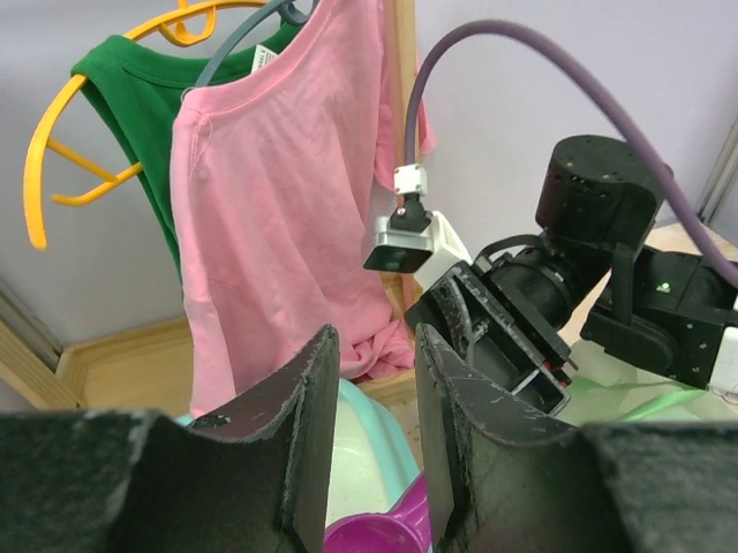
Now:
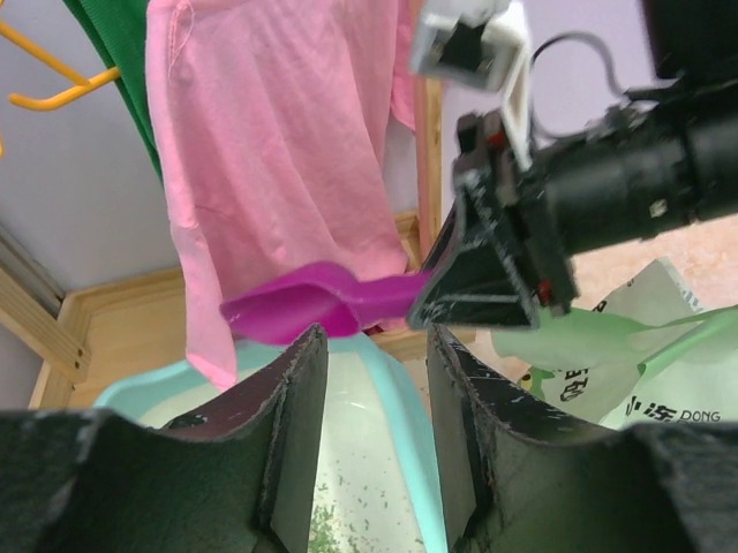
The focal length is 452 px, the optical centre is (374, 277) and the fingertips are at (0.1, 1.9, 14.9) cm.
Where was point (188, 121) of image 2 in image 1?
[204, 212]
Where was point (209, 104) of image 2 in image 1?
[222, 197]
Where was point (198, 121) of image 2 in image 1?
[212, 211]
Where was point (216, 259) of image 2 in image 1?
[224, 326]
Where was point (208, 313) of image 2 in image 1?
[214, 374]
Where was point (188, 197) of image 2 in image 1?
[203, 275]
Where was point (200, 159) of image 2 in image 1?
[211, 240]
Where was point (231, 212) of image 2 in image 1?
[236, 282]
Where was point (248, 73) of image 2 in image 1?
[253, 166]
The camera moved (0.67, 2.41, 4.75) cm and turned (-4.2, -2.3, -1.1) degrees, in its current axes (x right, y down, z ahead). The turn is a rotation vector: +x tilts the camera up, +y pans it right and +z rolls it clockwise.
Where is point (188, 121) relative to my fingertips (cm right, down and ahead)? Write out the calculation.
Match in image 1: (204, 212)
Lens distortion: small
With the camera's turn undone = (204, 212) rotated by (4.2, 2.3, 1.1) degrees = (224, 176)
Shift in y = 176 - 121 = 55 px
Pixels from centre = 176 - 277 = -101 px
Depth = (focal length * move down - pixels from centre * move ahead) / shift = (452 * 2.41 - (-101) * 4.75) / 55 = (1089.32 - (-479.75)) / 55 = 1569.07 / 55 = 28.5 cm
Right of the camera ~ -11.9 cm
Down from the camera ~ -9.9 cm
Offset = (right, down, depth) - fingertips = (-11.9, -9.9, 28.5) - (0.1, 1.9, 14.9) = (-12.0, -11.8, 13.6) cm
Would closing now pinch that exact spot? no
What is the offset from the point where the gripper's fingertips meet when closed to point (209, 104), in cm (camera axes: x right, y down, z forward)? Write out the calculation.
Match in image 1: (222, 197)
Lens distortion: small
With the camera's turn undone = (222, 197) rotated by (4.2, 2.3, 1.1) degrees = (242, 161)
Shift in y = 161 - 104 = 57 px
Pixels from centre = 161 - 277 = -116 px
Depth = (focal length * move down - pixels from centre * move ahead) / shift = (452 * 2.41 - (-116) * 4.75) / 57 = (1089.32 - (-551)) / 57 = 1640.32 / 57 = 28.8 cm
Right of the camera ~ -10.7 cm
Down from the camera ~ -11.1 cm
Offset = (right, down, depth) - fingertips = (-10.7, -11.1, 28.8) - (0.1, 1.9, 14.9) = (-10.8, -13.0, 13.9) cm
Would closing now pinch that exact spot? no
